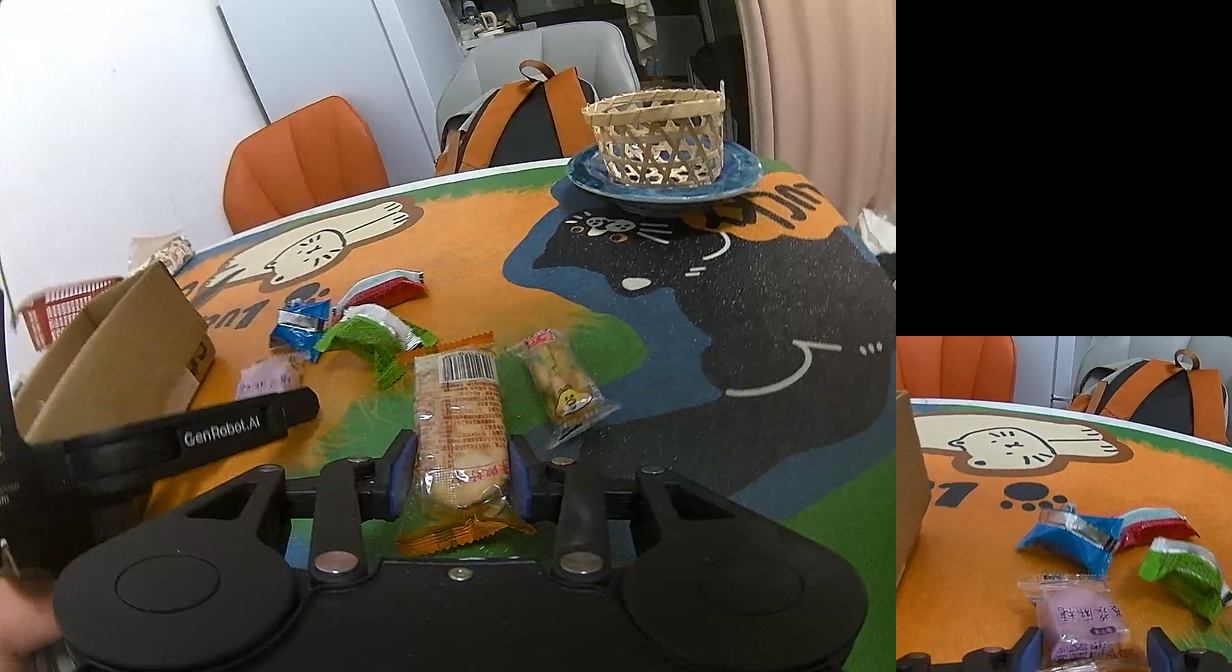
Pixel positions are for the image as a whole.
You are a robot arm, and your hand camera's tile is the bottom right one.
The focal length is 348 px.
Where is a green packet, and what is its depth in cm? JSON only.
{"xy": [1186, 575], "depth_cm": 18.6}
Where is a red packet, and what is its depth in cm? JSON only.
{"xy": [1158, 527], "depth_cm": 23.7}
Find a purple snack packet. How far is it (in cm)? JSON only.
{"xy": [1083, 622], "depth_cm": 14.8}
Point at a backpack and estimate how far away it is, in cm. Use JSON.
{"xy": [1165, 401], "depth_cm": 67.6}
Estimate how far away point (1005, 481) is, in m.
0.290
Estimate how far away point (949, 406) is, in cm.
44.7
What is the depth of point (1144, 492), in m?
0.305
